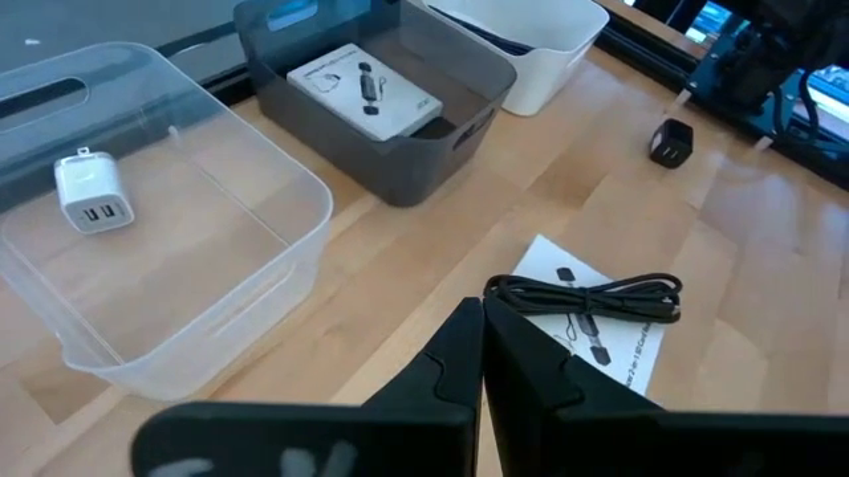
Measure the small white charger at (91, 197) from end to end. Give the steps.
Physical size: about 5.1 cm
Edges: (76, 154), (104, 231)
Apparent size = sqrt((104 - 76)^2 + (231 - 154)^2) = 82 px
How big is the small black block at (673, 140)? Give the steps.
Physical size: about 5.0 cm
Edges: (662, 164), (682, 123)
Apparent size = sqrt((682 - 662)^2 + (164 - 123)^2) = 46 px
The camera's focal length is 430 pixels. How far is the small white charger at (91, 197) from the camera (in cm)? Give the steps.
Depth = focal length * physical size / apparent size = 430 * 5.1 / 82 = 26.7 cm
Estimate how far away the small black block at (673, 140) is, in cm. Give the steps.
Depth = focal length * physical size / apparent size = 430 * 5.0 / 46 = 46.7 cm
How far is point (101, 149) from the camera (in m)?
0.303
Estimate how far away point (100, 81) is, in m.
0.274
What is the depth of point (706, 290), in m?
0.366
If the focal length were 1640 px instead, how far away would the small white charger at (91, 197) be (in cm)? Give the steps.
Depth = focal length * physical size / apparent size = 1640 * 5.1 / 82 = 102.0 cm
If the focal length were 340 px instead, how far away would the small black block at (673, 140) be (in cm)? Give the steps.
Depth = focal length * physical size / apparent size = 340 * 5.0 / 46 = 37.0 cm
